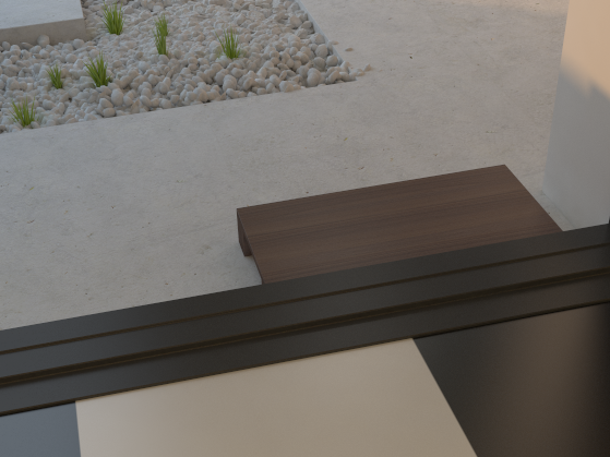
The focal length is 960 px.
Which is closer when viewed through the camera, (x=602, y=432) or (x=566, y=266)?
(x=602, y=432)

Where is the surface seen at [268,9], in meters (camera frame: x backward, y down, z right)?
(-3.83, -0.87, -0.14)

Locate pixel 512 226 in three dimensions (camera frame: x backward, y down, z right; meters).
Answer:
(-2.28, 0.00, 0.48)

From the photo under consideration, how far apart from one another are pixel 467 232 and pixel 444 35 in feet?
4.47

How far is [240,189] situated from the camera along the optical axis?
8.63ft

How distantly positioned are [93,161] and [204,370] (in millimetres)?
1132

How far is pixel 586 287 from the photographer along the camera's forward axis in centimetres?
202

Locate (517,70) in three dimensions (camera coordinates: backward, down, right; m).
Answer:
(-3.18, -0.51, 0.69)

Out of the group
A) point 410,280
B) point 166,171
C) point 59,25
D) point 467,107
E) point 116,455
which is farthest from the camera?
point 59,25

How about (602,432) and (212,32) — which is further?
(212,32)

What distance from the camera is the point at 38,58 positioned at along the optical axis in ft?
11.2

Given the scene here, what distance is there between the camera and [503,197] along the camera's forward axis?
93.6 inches

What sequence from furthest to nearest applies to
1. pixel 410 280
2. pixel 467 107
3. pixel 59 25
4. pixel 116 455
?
pixel 59 25 → pixel 467 107 → pixel 410 280 → pixel 116 455

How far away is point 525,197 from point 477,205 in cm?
12

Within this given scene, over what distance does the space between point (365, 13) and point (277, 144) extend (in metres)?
1.01

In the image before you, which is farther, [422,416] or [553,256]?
[553,256]

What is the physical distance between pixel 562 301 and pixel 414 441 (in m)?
0.50

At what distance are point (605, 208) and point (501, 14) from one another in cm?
147

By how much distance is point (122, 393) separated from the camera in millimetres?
1793

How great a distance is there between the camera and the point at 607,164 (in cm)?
225

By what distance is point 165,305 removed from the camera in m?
2.00

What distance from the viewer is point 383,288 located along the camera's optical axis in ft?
6.61

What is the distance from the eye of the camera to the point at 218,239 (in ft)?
7.98
